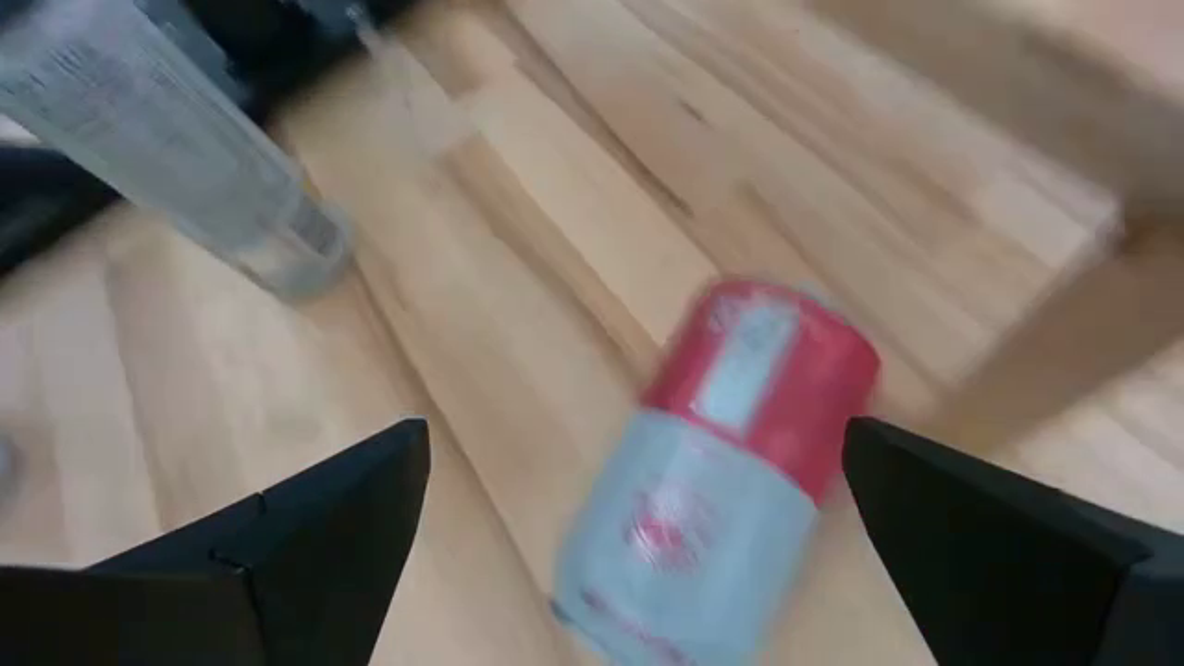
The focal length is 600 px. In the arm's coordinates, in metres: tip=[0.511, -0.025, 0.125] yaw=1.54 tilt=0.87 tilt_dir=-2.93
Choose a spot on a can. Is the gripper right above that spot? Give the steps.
Can: pixel (727, 461)
Where the gripper would land: (689, 507)
Error right in the image ≈ 0.012 m
Error up in the image ≈ 0.012 m
Image right, in the arm's axes = (cos(yaw), sin(yaw)) = (cos(1.54), sin(1.54)) = (0.031, 1.000)
Image up, in the arm's axes = (-sin(yaw), cos(yaw)) = (-1.000, 0.031)
Move = error right * image right + error up * image up = 0.012 * (0.031, 1.000) + 0.012 * (-1.000, 0.031) = (-0.012, 0.012) m
New position = tip + move = (0.511, -0.025) + (-0.012, 0.012) = (0.499, -0.013) m
Distance to move = sqrt((-0.012)^2 + 0.012^2) = 0.017 m
Lined up (within 0.02 m)? 0.017 < 0.02, so yes
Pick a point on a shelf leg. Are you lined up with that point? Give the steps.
Shelf leg: pixel (1036, 352)
Where the gripper would land: (689, 507)
Error right in the image ≈ 0.124 m
Error up in the image ≈ 0.062 m
Image right, in the arm's axes = (cos(yaw), sin(yaw)) = (cos(1.54), sin(1.54)) = (0.031, 1.000)
Image up, in the arm's axes = (-sin(yaw), cos(yaw)) = (-1.000, 0.031)
Move = error right * image right + error up * image up = 0.124 * (0.031, 1.000) + 0.062 * (-1.000, 0.031) = (-0.058, 0.126) m
New position = tip + move = (0.511, -0.025) + (-0.058, 0.126) = (0.453, 0.101) m
Distance to move = sqrt((-0.058)^2 + 0.126^2) = 0.139 m
Lined up (within 0.02 m)? 0.139 >= 0.02, so no
